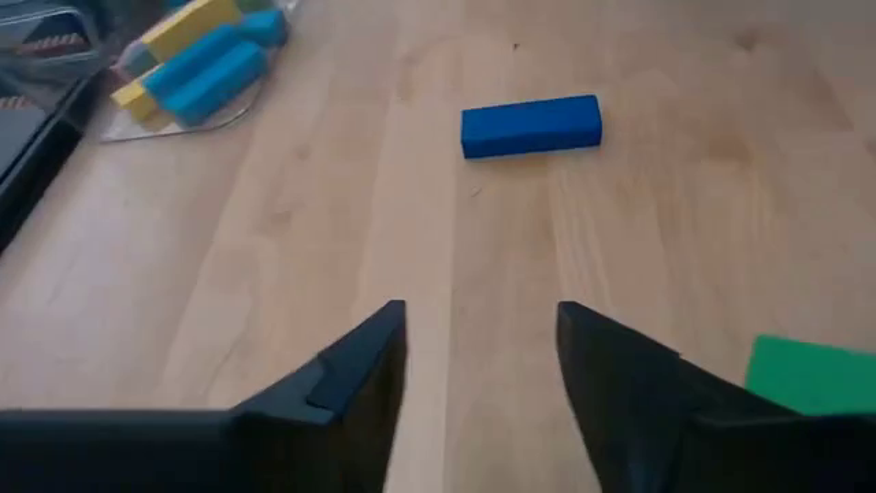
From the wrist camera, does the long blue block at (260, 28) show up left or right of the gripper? left
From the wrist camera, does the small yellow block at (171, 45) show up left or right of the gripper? left
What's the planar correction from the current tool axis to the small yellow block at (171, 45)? left by 20.7 cm, up by 8.6 cm
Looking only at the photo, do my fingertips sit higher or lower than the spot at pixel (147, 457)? higher
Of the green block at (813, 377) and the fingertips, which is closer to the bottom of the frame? the green block at (813, 377)
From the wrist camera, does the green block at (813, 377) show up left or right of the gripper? right
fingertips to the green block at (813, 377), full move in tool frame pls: right by 11.2 cm, down by 3.3 cm, forward by 2.5 cm
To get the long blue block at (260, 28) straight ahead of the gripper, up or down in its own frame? up
